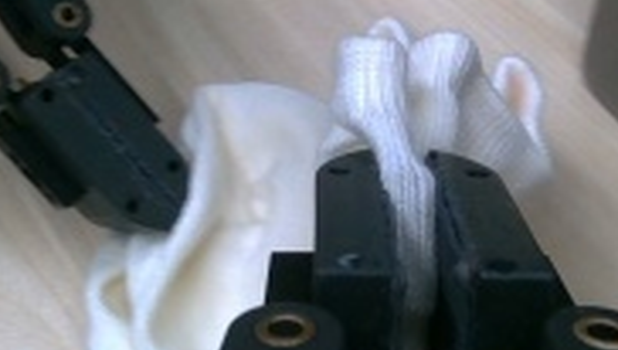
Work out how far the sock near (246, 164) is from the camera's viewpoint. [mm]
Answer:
159 mm
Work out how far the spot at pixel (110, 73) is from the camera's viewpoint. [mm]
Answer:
148 mm
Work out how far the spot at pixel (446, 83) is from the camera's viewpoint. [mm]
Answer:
112 mm
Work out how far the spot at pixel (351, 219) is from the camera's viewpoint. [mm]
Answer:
83 mm
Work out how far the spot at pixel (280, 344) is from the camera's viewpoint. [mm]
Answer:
67 mm
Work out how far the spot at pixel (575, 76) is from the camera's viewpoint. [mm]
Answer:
188 mm
